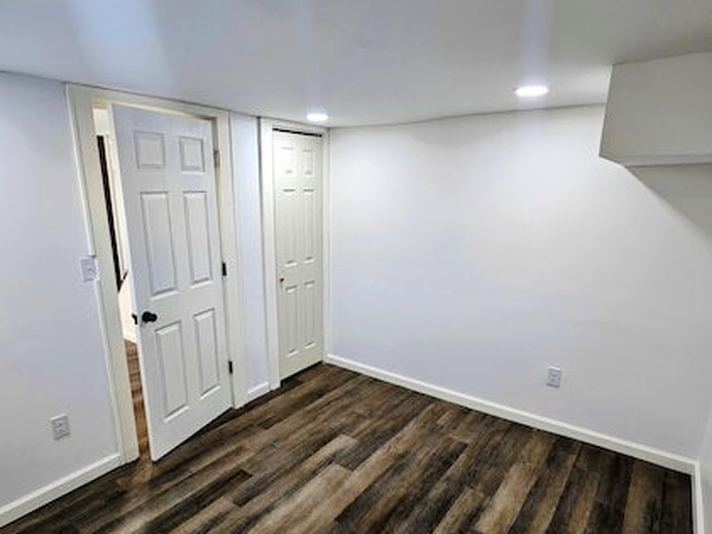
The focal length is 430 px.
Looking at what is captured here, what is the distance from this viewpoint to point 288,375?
366 centimetres

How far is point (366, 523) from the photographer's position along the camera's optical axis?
6.76ft

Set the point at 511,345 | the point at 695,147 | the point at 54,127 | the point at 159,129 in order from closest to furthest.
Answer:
the point at 695,147, the point at 54,127, the point at 159,129, the point at 511,345

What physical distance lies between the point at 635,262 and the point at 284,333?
250 cm

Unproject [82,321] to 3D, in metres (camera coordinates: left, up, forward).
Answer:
(1.43, -0.29, 2.18)

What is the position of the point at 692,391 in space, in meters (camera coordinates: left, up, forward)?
(-1.89, -0.71, 2.44)

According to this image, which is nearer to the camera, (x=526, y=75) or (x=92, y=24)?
(x=92, y=24)

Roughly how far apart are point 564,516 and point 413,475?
30.8 inches

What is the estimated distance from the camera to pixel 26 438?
2.02 m

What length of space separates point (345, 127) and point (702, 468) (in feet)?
10.5

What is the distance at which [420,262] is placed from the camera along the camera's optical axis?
3332 mm

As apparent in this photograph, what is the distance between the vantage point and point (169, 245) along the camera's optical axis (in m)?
2.54

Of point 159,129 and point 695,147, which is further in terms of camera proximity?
point 159,129

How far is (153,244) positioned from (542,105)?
237cm

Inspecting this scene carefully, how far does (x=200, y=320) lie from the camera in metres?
2.78

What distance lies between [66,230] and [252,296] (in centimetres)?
135

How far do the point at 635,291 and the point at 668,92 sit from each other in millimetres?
1296

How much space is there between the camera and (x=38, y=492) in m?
2.07

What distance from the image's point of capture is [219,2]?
1112 mm

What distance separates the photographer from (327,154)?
368 centimetres

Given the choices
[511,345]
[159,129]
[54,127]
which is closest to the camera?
[54,127]

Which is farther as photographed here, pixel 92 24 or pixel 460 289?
pixel 460 289

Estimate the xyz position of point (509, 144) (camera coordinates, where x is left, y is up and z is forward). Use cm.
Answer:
(-97, 77, 284)
